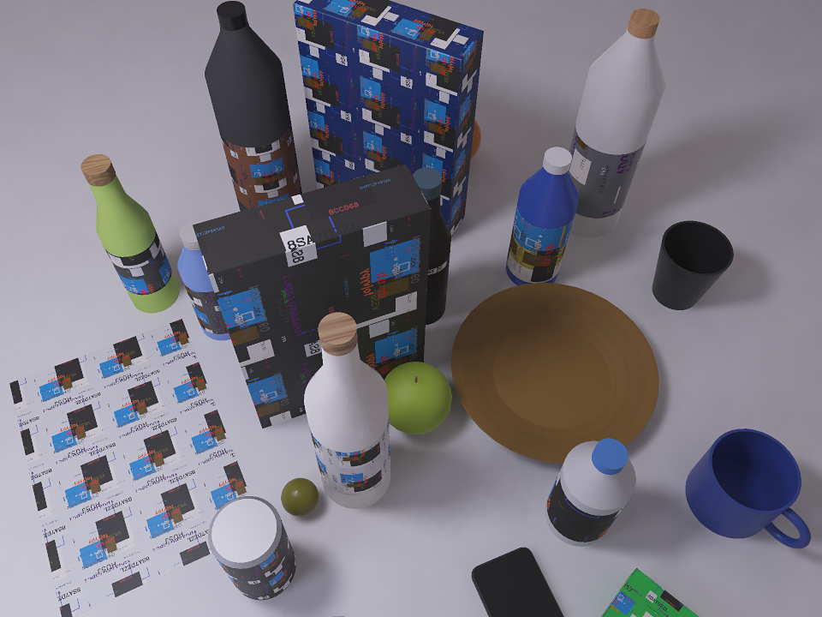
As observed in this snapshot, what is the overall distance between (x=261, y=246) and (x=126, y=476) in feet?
1.176

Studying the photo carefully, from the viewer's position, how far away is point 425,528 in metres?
0.808

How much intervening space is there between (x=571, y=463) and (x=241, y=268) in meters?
0.356

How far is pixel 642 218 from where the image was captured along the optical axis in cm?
105.5

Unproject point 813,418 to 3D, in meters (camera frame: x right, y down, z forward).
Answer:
(0.468, 0.128, 0.885)

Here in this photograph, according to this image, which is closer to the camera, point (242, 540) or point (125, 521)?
point (242, 540)

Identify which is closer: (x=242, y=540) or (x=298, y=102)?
(x=242, y=540)

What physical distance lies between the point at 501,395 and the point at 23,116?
33.14 inches

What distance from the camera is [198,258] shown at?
82.2 centimetres

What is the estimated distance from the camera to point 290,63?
1233 mm

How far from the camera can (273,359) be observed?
2.507 ft

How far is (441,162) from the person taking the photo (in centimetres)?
90.8

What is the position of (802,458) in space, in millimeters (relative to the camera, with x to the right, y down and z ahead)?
(442, 169, 857)

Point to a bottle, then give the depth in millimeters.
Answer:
(615, 124), 870 millimeters

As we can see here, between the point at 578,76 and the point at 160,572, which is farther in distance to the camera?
the point at 578,76

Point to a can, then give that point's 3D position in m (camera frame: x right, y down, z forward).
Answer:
(253,547), at (-0.140, 0.211, 0.674)

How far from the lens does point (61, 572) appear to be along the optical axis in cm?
77.8

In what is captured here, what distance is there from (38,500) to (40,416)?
10.2cm

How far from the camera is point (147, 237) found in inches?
33.96
